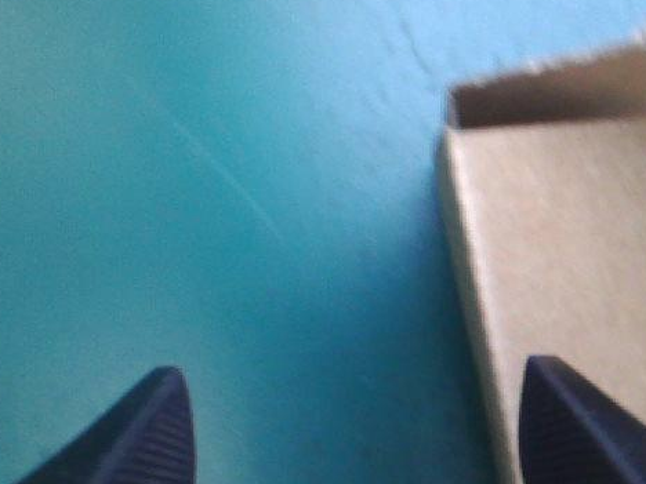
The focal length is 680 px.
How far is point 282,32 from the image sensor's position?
265mm

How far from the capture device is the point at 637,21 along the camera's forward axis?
0.248 m

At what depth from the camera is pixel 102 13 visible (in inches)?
10.75

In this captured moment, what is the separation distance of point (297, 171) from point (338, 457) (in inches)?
4.38

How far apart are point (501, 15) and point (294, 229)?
0.113 metres

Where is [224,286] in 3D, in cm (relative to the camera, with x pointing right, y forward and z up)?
(-3.8, 26.8, -1.7)

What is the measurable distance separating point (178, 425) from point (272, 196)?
0.163 meters

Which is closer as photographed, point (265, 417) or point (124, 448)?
point (124, 448)

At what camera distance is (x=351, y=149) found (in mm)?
263

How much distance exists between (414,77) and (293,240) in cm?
7.8

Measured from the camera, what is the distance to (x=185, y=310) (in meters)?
0.270

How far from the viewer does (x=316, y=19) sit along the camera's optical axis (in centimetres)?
26.3

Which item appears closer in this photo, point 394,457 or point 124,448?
point 124,448

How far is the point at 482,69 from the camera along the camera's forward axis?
0.836 feet

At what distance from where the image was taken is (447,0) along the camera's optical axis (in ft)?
0.840

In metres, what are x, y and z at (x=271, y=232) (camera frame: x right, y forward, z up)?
(-0.020, 0.266, 0.004)

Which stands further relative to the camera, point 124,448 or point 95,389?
point 95,389

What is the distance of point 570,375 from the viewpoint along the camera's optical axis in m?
0.107

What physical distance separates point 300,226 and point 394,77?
0.068 m

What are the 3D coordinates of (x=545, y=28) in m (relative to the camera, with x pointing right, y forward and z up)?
(0.083, 0.252, 0.080)
